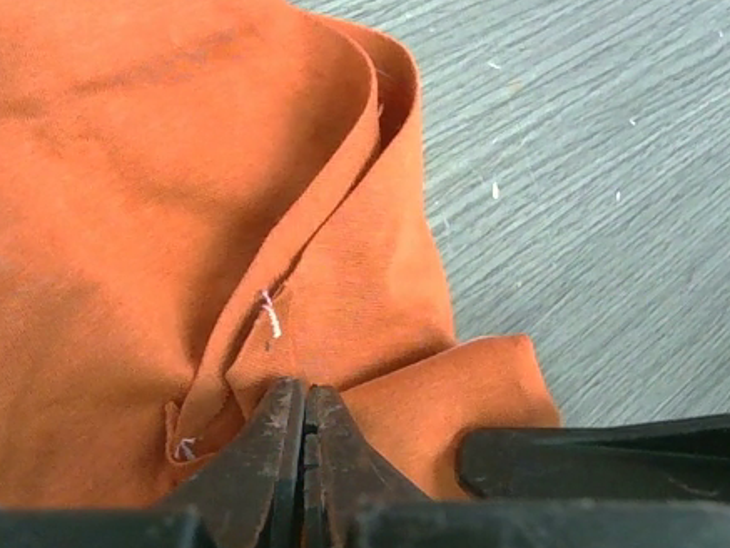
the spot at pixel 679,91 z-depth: 0.24 metres
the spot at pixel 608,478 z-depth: 0.14 metres
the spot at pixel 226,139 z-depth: 0.15 metres
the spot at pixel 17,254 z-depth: 0.13 metres
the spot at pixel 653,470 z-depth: 0.14 metres
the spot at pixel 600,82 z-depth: 0.22 metres
